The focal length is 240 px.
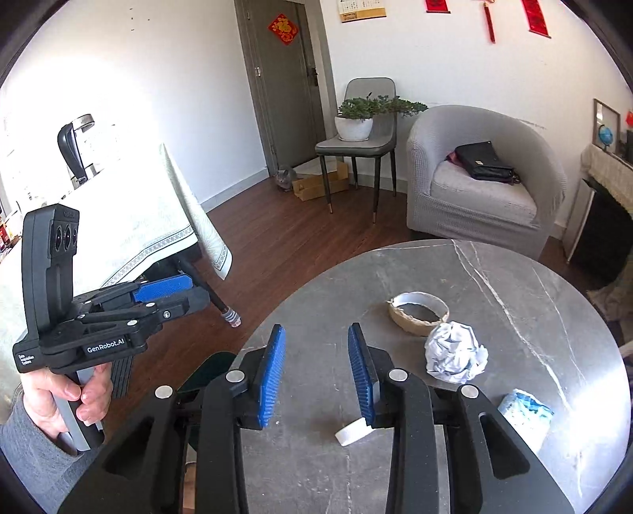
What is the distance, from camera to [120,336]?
3.91 inches

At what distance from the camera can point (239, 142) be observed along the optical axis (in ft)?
6.265

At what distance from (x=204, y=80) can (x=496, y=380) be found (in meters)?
2.285

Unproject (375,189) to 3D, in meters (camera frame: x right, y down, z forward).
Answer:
(0.318, -0.415, 1.234)

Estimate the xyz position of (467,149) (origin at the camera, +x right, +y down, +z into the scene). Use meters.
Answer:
(0.784, -0.610, 0.974)

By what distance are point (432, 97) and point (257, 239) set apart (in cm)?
137.2

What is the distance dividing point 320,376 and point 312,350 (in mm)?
28

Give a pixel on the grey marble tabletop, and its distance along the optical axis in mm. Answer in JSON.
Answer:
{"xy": [513, 284], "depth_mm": 228}

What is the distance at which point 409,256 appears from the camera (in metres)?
0.297

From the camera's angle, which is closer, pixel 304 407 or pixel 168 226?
pixel 304 407

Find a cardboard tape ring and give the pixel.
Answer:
(417, 312)

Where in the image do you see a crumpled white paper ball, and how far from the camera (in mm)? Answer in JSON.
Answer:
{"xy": [454, 351], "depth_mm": 152}

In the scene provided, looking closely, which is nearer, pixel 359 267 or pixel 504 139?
pixel 359 267

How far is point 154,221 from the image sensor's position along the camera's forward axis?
1.623 ft

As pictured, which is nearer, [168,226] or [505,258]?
[505,258]

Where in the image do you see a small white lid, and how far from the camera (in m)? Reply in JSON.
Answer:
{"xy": [350, 433], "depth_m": 0.149}

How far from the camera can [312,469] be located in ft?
0.433

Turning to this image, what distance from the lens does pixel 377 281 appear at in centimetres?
27.2

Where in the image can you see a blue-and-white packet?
(524, 410)

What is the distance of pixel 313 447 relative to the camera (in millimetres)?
147

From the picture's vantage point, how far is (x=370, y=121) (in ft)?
3.777

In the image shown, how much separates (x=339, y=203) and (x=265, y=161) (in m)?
1.088
